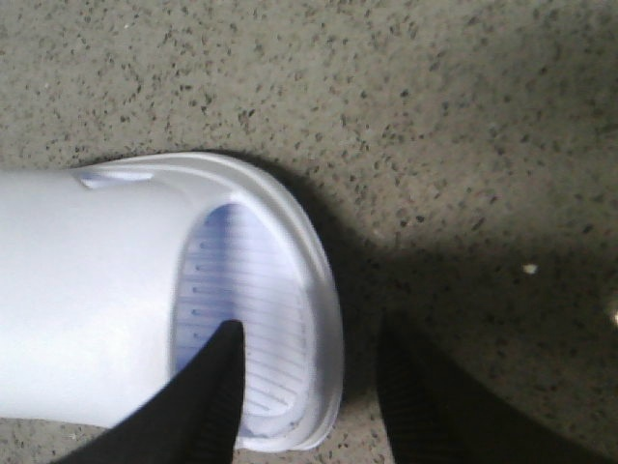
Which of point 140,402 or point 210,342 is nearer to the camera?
point 210,342

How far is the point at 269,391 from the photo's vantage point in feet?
0.490

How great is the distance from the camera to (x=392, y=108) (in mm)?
155

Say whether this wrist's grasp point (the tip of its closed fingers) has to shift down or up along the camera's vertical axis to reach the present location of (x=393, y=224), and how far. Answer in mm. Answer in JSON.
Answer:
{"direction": "up", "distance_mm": 31}

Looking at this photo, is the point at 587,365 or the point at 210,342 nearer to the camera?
the point at 210,342

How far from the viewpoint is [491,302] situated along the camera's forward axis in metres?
0.141

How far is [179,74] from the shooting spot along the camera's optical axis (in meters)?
0.196

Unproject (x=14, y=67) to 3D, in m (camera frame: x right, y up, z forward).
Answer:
(-0.154, 0.080, 0.246)

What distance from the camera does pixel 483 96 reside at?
0.143 metres

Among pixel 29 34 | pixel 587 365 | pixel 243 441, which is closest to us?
pixel 587 365

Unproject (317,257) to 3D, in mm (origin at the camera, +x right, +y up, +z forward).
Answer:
(1, -11, 141)

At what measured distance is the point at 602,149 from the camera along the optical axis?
129 millimetres

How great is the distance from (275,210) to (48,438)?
179 millimetres

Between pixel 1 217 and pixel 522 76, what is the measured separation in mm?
172

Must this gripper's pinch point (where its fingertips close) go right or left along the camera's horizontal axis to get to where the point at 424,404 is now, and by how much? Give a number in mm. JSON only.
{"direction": "right", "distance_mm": 18}

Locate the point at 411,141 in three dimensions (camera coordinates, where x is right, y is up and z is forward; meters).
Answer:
(0.032, 0.026, 0.152)

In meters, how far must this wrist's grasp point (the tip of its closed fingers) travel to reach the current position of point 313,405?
0.026

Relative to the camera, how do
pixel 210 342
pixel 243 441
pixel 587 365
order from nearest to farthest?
pixel 210 342 < pixel 587 365 < pixel 243 441

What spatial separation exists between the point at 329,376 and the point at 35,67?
214mm

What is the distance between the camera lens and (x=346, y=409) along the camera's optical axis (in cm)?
16.1

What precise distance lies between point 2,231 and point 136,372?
6.7 cm

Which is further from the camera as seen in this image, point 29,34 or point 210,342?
point 29,34

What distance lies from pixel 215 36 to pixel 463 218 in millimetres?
120

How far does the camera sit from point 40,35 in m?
0.237

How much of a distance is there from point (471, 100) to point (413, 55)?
2.4 centimetres

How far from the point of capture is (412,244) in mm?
152

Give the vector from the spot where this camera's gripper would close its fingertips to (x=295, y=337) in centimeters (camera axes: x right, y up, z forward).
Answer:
(-0.6, -0.3, 2.6)
